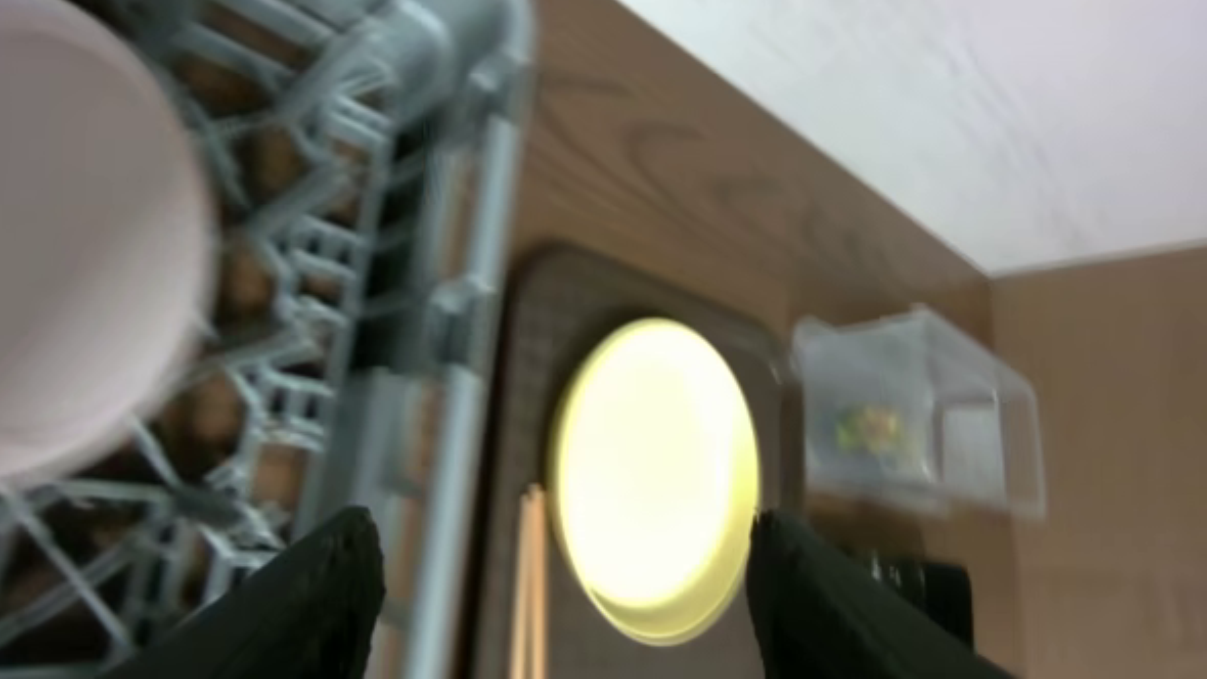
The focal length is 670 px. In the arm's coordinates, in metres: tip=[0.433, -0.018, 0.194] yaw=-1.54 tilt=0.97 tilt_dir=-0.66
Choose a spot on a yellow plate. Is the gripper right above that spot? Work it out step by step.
Yellow plate: pixel (655, 475)
Going straight down, the gripper lands at: (179, 495)
Error right in the picture ≈ 0.275 m
Error up in the picture ≈ 0.008 m
Picture right, in the arm's axes = (cos(yaw), sin(yaw)) = (cos(-1.54), sin(-1.54)) = (0.031, -1.000)
Picture up, in the arm's axes = (-sin(yaw), cos(yaw)) = (1.000, 0.031)
Move = error right × picture right + error up × picture up = 0.275 × (0.031, -1.000) + 0.008 × (1.000, 0.031) = (0.017, -0.275) m
New position = tip + move = (0.433, -0.018) + (0.017, -0.275) = (0.450, -0.293) m
Distance to move = √(0.017² + (-0.275)²) = 0.276 m
Lined up (within 0.02 m)? 0.276 ≥ 0.02, so no
